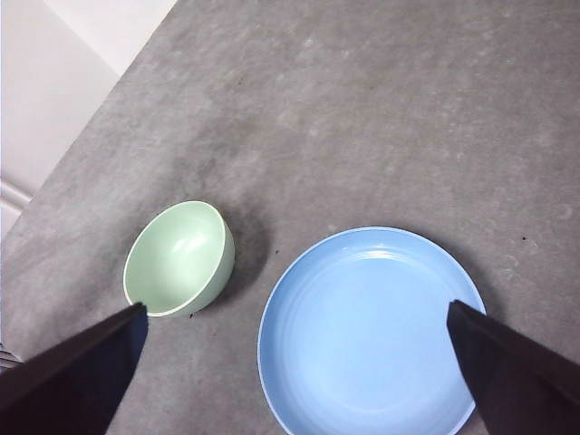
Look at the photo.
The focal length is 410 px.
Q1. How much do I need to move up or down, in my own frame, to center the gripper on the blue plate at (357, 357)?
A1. 171 millimeters down

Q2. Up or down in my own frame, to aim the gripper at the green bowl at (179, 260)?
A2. down

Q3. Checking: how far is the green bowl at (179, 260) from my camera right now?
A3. 513 millimeters

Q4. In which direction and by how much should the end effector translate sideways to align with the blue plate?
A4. 52 millimeters to the right

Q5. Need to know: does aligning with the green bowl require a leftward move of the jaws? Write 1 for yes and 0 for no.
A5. 1

